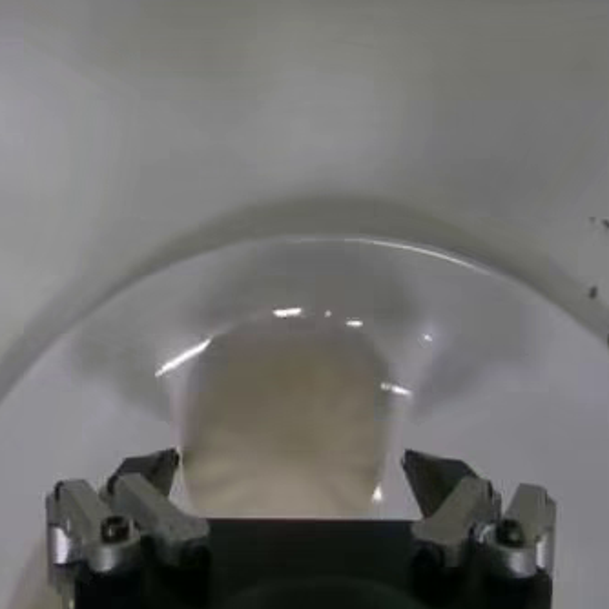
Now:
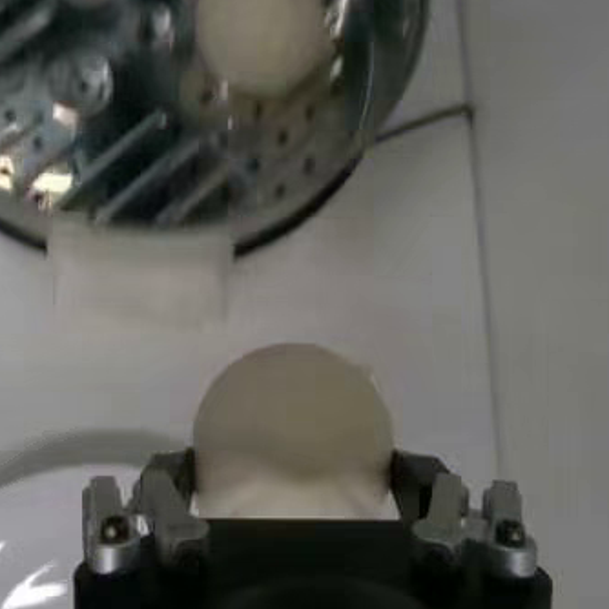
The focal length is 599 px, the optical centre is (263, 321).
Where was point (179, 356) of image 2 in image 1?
[457, 32]
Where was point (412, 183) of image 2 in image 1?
out of view
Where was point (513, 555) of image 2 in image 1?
on the gripper
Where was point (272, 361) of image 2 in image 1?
moved
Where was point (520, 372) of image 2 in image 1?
out of view
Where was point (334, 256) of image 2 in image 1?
out of view
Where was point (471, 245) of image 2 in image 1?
out of view
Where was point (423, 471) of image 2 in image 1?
on the gripper
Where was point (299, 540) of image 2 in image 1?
on the gripper
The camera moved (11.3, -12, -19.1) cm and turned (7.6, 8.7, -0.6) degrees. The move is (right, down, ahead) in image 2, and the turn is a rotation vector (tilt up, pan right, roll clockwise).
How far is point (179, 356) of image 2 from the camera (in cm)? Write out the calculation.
In image 1: (457, 32)
Lens distortion: small
With the camera's turn undone = (457, 32) rotated by (-7.6, -8.7, 0.6) degrees = (356, 134)
Shift in y = 134 - 356 = -222 px
Pixels from centre = 134 - 321 = -187 px
Depth = (focal length * move down - pixels from centre * move ahead) / shift = (599 * (-12) - (-187) * (-19.1)) / (-222) = (-7188 - 3571.7) / (-222) = -10759.7 / (-222) = 48.5 cm
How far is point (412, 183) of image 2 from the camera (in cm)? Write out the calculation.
In image 1: out of view, so can't triangulate
Depth ~ 54.9 cm
